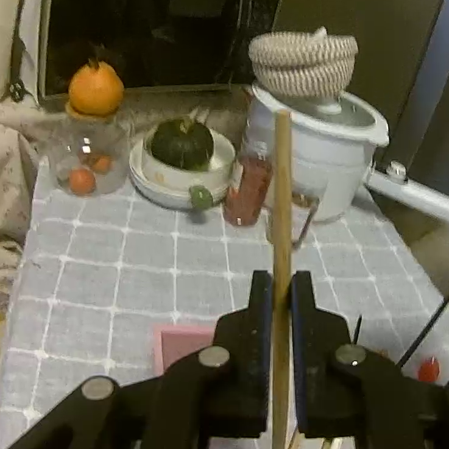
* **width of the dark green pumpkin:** 96 millimeters.
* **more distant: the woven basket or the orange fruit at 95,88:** The woven basket.
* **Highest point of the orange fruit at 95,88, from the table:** 193 millimeters.
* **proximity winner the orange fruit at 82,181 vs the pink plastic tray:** The pink plastic tray.
